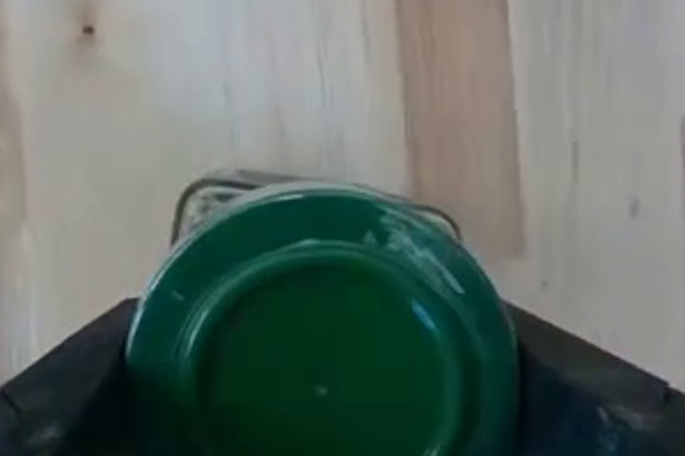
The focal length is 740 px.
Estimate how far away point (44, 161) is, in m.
0.19
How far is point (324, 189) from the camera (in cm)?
8.1
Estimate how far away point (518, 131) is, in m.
0.20
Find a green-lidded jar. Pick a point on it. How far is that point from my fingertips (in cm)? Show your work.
Where the fingertips would meet: at (302, 328), depth ≈ 11.0 cm
Green-lidded jar: at (324, 360), depth ≈ 7.8 cm
Ahead = object depth − fingertip depth = 7.8 − 11.0 = -3.2 cm
Right of the fingertips ≈ -0.1 cm
Down from the fingertips ≈ -0.2 cm
Straight-line distance = √(ahead² + right² + down²) = √((-3.2)² + (-0.1)² + (-0.2)²) = 3.2 cm
